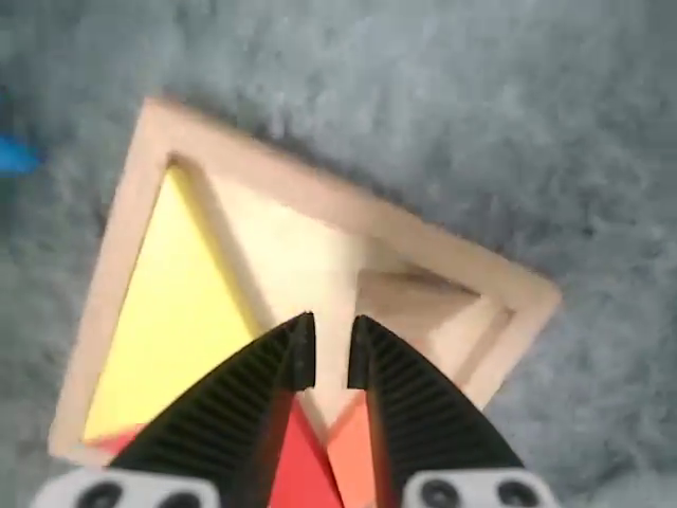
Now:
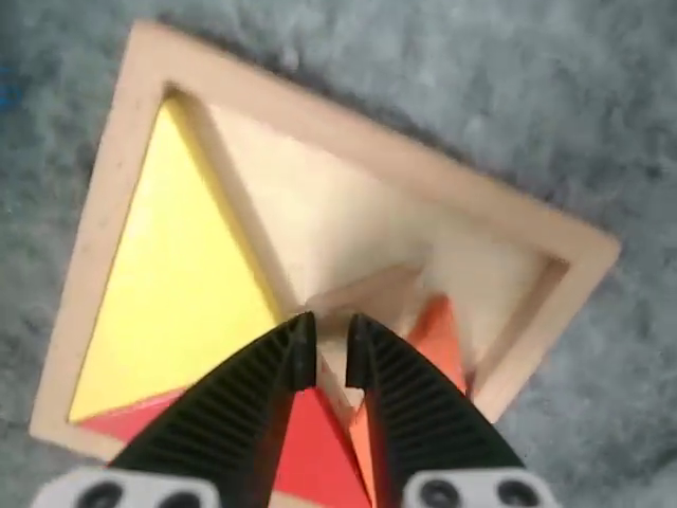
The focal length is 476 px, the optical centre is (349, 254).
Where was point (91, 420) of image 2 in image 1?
[102, 439]
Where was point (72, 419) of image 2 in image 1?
[85, 438]
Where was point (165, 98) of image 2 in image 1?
[170, 166]
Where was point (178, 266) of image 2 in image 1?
[178, 307]
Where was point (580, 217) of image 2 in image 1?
[526, 267]
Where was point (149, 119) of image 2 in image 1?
[155, 184]
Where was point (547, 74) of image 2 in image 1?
[494, 150]
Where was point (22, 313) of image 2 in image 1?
[39, 343]
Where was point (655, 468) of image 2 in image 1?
[602, 482]
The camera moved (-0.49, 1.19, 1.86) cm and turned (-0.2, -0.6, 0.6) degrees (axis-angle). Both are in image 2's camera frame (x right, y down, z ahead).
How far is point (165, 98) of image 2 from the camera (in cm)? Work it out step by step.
Match in image 1: (170, 166)
Lens distortion: small
Without the rotation = (170, 166) rotated by (0.2, 0.6, -0.6) degrees = (175, 166)
Shift in y = 166 - 98 = 68 px
Pixels from centre = 166 - 254 = -88 px
Depth = (focal length × move down - pixels from centre × move ahead) / shift = (476 × 1.19 - (-88) × 1.86) / 68 = (566.44 - (-163.68)) / 68 = 730.12 / 68 = 10.7 cm
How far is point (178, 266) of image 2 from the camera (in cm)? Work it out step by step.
Match in image 1: (178, 307)
Lens distortion: small
Without the rotation = (178, 307) rotated by (0.2, 0.6, -0.6) degrees = (184, 307)
Shift in y = 307 - 266 = 41 px
Pixels from centre = 307 - 254 = 53 px
Depth = (focal length × move down - pixels from centre × move ahead) / shift = (476 × 1.19 - 53 × 1.86) / 41 = (566.44 - 98.58) / 41 = 467.86 / 41 = 11.4 cm
